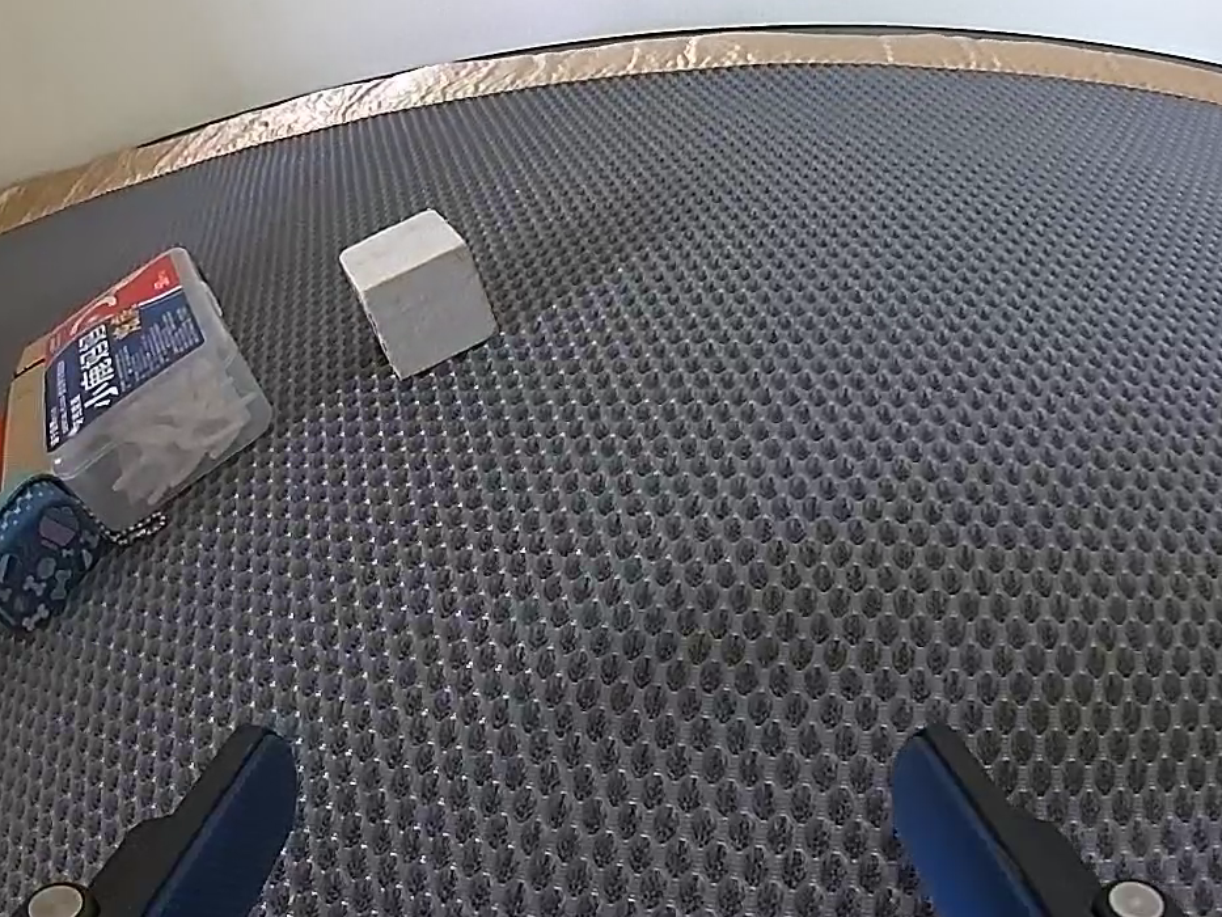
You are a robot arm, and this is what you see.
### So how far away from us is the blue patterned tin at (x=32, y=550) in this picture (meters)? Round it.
0.18

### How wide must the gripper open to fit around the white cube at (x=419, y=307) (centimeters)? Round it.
3

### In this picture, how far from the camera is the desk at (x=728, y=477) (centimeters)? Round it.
18

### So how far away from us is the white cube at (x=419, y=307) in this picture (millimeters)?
218

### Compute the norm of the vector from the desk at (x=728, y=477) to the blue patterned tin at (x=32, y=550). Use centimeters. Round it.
19

